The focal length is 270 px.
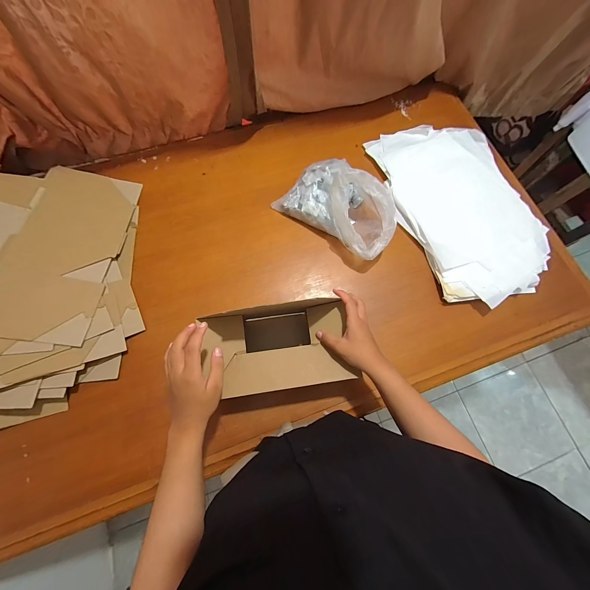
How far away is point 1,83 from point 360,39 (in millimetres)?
728

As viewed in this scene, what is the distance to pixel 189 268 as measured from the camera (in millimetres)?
611

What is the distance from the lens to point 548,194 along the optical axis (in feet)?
4.608

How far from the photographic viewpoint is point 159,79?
1.787 feet

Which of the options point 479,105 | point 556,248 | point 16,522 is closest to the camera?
point 16,522

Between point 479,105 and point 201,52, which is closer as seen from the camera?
point 201,52

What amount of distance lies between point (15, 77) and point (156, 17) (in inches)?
12.56

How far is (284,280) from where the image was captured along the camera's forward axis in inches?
23.84

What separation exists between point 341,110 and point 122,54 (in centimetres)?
55.4

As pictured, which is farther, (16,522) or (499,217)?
(499,217)

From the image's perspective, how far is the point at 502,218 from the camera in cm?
64.2

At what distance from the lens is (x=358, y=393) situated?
0.578m

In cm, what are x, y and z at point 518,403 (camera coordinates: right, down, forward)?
(109.1, 53.0, 129.5)

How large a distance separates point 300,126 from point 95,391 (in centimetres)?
81.7

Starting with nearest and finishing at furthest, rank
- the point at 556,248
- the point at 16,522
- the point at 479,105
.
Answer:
the point at 16,522, the point at 556,248, the point at 479,105

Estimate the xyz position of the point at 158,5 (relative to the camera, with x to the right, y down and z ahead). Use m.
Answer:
(-0.227, -0.481, 0.441)

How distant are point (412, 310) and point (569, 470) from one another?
139.8 cm

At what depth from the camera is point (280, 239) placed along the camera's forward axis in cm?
63.4

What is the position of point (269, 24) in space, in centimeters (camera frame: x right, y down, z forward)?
(-5.2, -54.9, 53.8)

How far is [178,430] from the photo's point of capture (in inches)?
14.13

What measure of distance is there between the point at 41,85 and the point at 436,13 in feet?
2.762

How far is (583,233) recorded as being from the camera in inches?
50.99
